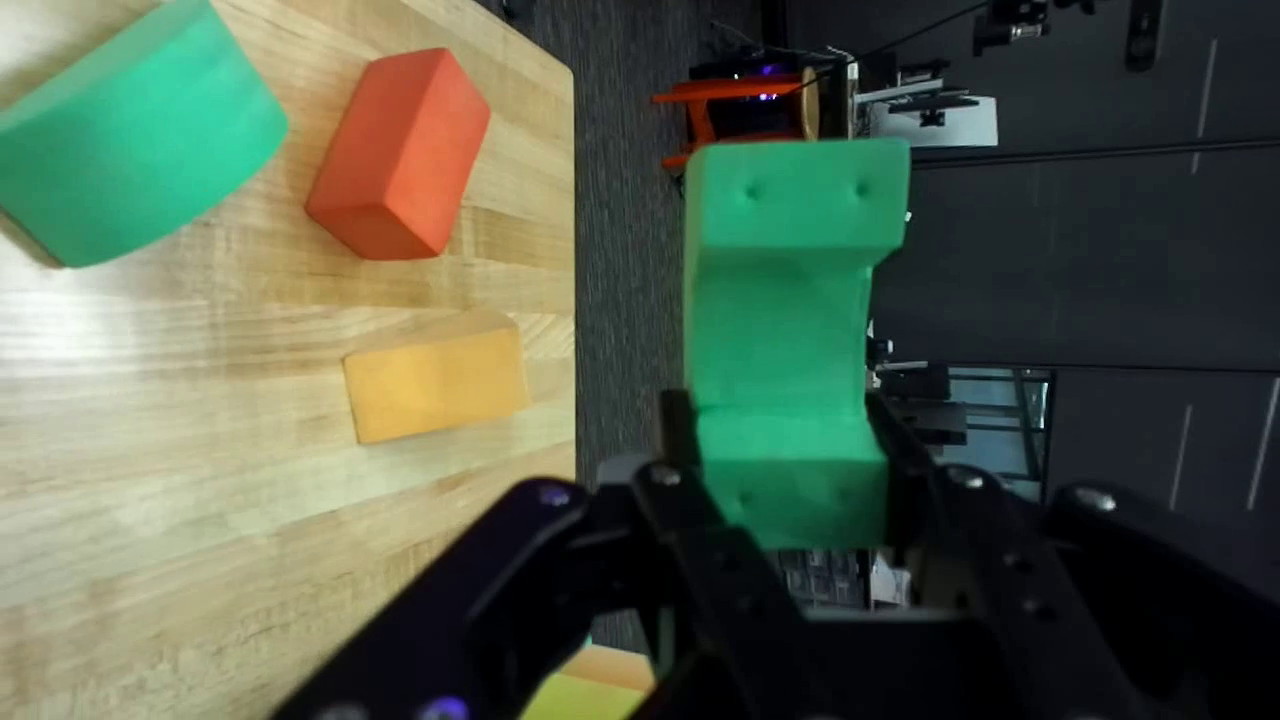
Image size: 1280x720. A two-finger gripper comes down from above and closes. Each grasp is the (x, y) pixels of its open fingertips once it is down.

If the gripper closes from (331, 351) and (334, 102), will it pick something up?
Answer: No

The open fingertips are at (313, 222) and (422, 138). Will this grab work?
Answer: No

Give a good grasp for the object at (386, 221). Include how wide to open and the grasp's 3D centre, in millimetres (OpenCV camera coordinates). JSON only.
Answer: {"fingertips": [[362, 269], [379, 40]], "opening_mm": 90, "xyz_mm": [-104, -79, 283]}

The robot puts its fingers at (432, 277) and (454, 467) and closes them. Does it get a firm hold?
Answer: Yes

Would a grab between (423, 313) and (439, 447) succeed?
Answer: Yes

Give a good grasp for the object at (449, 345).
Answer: [[432, 307], [456, 439]]

